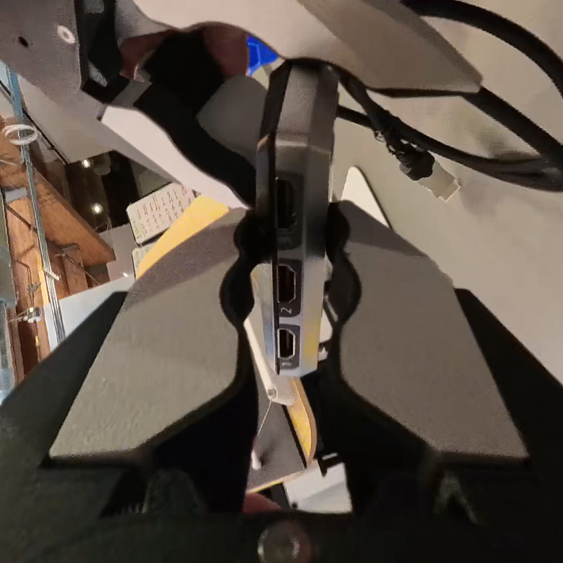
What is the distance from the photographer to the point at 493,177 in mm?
246

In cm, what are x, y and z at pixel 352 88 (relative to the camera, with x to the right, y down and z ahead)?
(2.5, -6.9, 14.6)

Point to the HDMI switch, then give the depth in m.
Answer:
[295,154], 0.095 m

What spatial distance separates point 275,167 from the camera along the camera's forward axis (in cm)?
9.8

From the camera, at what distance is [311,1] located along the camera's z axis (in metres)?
0.10

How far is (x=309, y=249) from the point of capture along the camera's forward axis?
0.11m

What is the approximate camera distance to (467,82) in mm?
105

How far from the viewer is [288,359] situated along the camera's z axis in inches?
5.74

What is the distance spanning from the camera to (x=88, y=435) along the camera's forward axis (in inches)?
2.67

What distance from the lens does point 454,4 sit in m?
0.15

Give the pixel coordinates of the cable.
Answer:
(517, 171)
